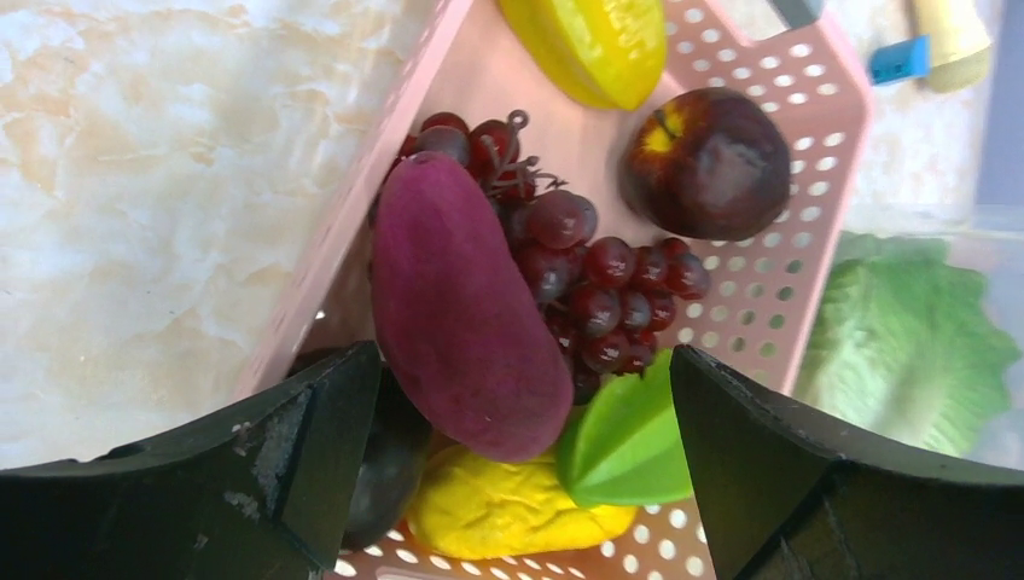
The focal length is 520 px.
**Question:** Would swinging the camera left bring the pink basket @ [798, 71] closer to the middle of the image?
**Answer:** No.

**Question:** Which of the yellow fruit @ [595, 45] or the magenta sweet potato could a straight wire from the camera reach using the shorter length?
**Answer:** The magenta sweet potato.

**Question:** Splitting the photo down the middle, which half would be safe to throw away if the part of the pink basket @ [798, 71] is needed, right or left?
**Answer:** Left.

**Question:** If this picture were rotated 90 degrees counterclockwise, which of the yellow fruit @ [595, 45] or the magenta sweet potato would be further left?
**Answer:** The yellow fruit.

